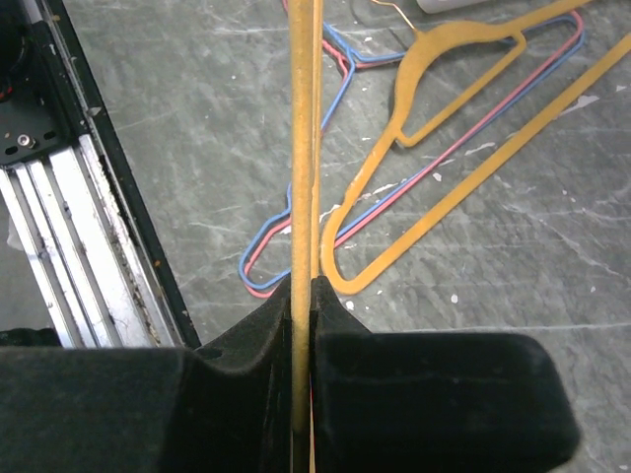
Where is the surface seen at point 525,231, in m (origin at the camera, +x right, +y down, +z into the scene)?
(0.188, -0.002, 0.356)

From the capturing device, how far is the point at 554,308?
1.158 ft

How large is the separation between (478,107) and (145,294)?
0.349 metres

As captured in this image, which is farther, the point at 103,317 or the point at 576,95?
the point at 576,95

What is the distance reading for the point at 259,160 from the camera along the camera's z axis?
352 mm

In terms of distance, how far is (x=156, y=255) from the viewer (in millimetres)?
348

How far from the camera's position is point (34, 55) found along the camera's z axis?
0.340 m

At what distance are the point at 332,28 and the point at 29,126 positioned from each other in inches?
11.23

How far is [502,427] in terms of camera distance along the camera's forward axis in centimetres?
3.5

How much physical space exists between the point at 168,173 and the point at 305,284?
0.949ft

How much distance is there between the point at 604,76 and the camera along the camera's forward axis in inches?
14.49

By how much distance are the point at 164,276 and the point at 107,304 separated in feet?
0.174

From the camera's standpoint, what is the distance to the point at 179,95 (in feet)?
1.158

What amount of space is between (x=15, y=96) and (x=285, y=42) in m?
0.242

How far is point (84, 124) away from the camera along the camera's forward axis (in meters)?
0.347

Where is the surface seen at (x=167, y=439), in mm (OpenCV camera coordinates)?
(-13, 17, 32)

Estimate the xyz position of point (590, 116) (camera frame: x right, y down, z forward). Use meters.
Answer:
(0.255, -0.112, 0.365)

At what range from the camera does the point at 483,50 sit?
365mm

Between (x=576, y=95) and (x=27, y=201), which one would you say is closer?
(x=27, y=201)

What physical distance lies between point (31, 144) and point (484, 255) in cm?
41.3

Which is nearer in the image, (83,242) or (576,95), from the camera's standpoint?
(83,242)
